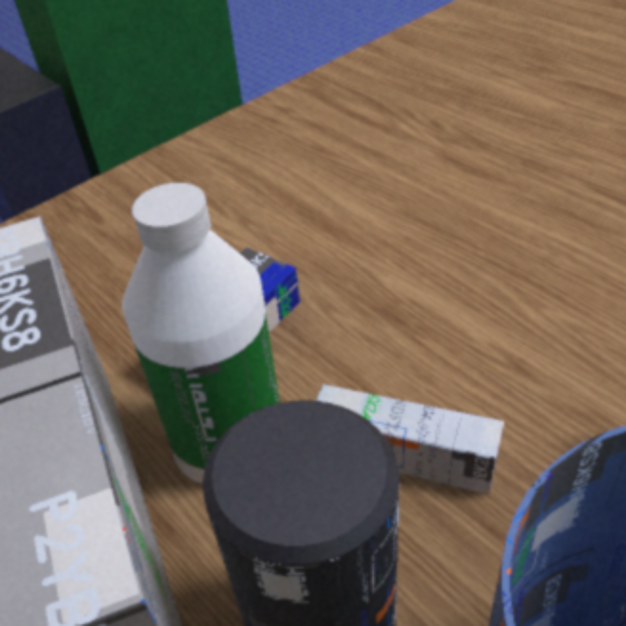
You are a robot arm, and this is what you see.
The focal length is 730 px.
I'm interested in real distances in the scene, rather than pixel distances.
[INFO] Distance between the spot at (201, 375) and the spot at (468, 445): 133 mm
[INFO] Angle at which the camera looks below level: 43°
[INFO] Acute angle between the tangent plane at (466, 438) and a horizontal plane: 0°
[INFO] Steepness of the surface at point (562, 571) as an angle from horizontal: 86°
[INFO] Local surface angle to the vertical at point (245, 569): 0°
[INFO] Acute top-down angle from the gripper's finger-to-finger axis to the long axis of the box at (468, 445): 21°
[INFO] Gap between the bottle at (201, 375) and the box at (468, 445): 17 mm
